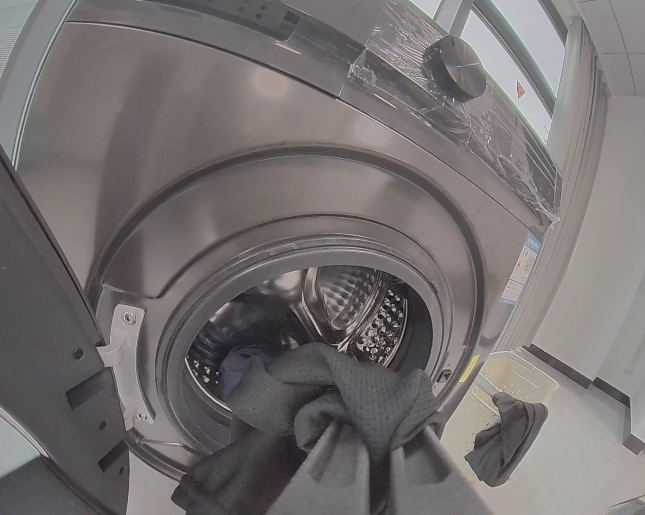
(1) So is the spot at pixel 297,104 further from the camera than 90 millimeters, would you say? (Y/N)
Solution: Y
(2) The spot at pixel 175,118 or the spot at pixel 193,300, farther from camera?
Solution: The spot at pixel 193,300
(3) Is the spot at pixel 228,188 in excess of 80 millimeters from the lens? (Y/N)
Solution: Y
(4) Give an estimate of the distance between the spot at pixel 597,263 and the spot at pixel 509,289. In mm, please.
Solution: About 2243 millimeters
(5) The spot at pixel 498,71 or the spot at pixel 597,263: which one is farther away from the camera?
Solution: The spot at pixel 597,263
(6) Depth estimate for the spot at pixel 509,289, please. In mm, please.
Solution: About 289 millimeters
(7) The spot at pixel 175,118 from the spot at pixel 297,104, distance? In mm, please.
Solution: About 76 millimeters
